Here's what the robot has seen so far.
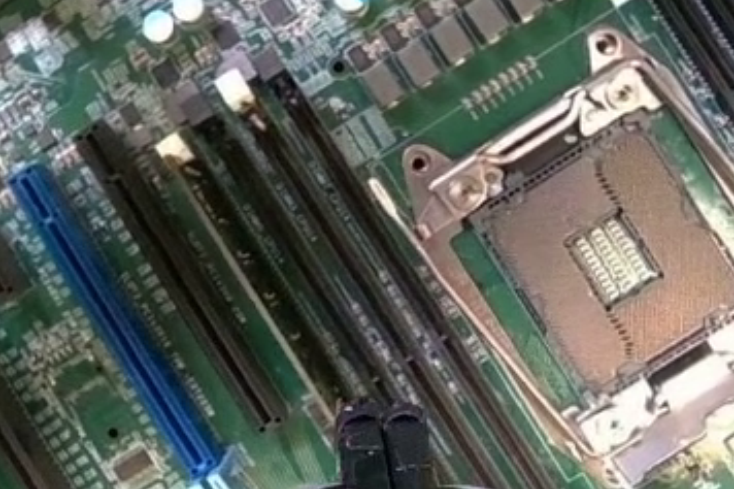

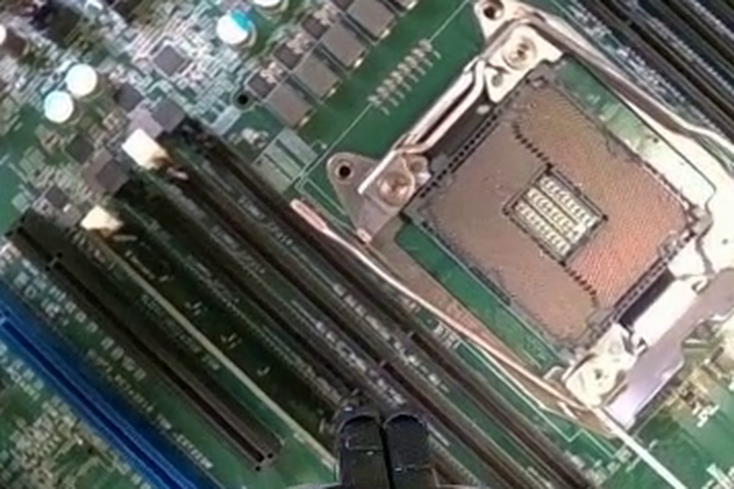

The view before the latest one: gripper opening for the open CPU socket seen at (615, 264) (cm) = 8
